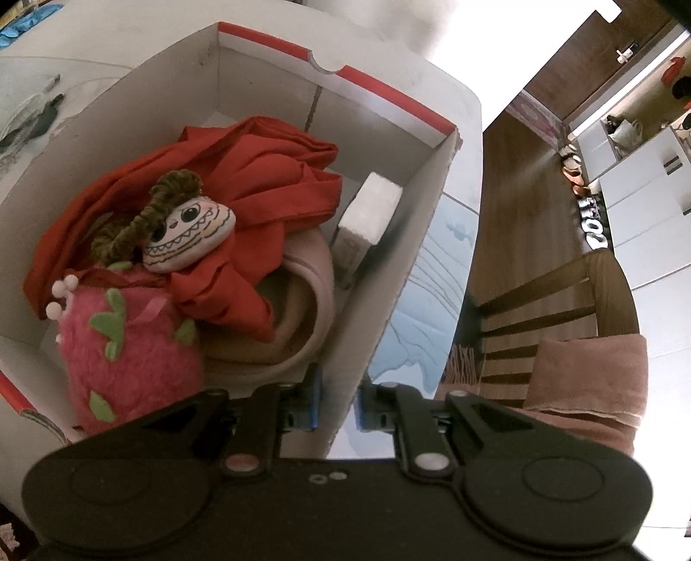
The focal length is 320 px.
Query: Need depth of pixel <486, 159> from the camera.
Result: Approximately 151.9 cm
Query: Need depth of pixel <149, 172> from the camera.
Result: Approximately 15.1 cm
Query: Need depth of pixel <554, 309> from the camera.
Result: Approximately 122.5 cm
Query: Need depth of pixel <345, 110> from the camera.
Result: Approximately 21.0 cm
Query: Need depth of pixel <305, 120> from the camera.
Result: Approximately 23.3 cm
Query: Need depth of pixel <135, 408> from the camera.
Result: Approximately 10.7 cm
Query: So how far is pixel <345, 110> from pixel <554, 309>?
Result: Approximately 140.0 cm
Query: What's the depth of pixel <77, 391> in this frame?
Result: Approximately 9.4 cm
